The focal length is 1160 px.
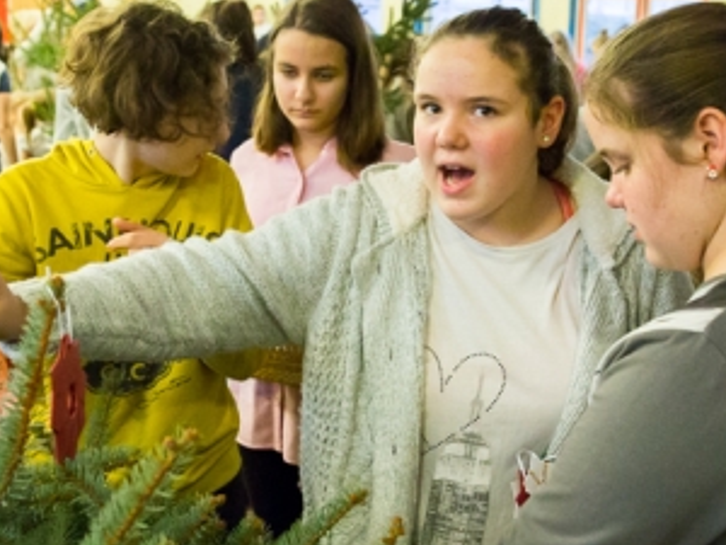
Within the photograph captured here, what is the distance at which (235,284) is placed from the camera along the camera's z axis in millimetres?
1748

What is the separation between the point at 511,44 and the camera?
181cm

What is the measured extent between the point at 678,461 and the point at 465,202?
669 millimetres

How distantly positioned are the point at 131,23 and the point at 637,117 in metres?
1.04

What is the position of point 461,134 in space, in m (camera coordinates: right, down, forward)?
(0.15, -0.21, 1.76)

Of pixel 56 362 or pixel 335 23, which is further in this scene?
pixel 335 23

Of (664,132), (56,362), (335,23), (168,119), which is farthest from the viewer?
(335,23)

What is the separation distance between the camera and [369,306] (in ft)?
5.77

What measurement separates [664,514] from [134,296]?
80cm

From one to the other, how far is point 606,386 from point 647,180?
0.27 m

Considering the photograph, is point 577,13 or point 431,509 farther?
point 577,13

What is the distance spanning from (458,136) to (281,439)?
47.2 inches

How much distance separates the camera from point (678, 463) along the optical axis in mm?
1173

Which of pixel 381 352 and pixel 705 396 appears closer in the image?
pixel 705 396

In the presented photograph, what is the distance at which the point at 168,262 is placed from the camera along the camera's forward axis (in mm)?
1703

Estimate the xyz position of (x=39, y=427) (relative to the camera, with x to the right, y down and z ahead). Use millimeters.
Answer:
(-360, 173, 1280)

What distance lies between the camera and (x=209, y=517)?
1.16 metres

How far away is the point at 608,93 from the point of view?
54.2 inches

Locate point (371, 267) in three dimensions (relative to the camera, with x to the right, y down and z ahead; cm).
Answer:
(1, -1, 178)

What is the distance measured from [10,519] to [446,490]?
0.80 meters

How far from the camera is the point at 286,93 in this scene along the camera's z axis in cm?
301

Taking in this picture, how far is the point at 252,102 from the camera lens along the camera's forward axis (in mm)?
4473

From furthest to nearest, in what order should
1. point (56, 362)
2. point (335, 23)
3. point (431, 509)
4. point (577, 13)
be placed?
point (577, 13) → point (335, 23) → point (431, 509) → point (56, 362)
